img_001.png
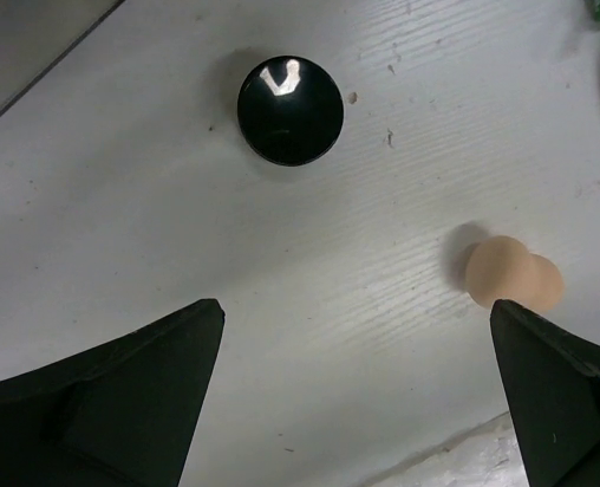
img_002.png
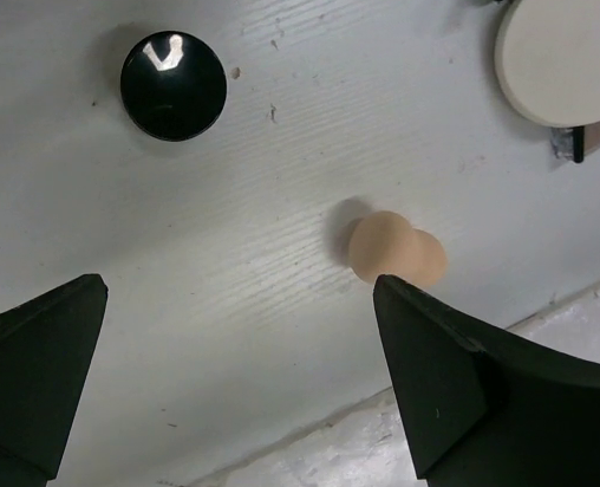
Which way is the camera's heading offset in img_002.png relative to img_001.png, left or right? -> Right.
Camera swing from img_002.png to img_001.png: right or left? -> Left.
